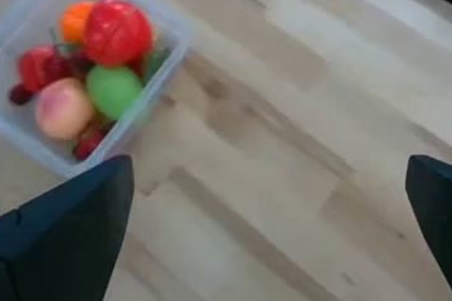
Direction in the image for moving the red fruit at (117,34) to the small dark red berry at (20,96)? Answer up or down.
=> down
which way should the small dark red berry at (20,96) move sideways to be horizontally centered in the image? one word please.
=> right
Would shifting the red fruit at (117,34) to the right be the way to align it with the stationary gripper?
=> Yes
